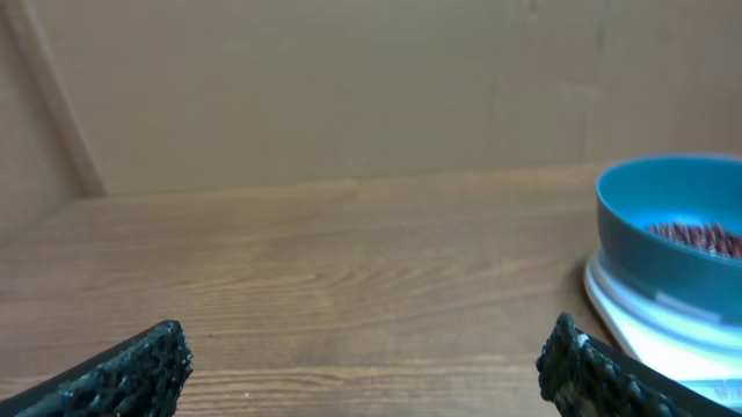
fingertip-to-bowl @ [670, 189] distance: 38 cm.
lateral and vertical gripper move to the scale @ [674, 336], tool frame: Right by 22 cm and down by 13 cm.
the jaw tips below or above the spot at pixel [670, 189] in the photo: Below.
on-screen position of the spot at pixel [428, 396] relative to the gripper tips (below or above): Below.
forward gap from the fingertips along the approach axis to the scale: 13 cm.
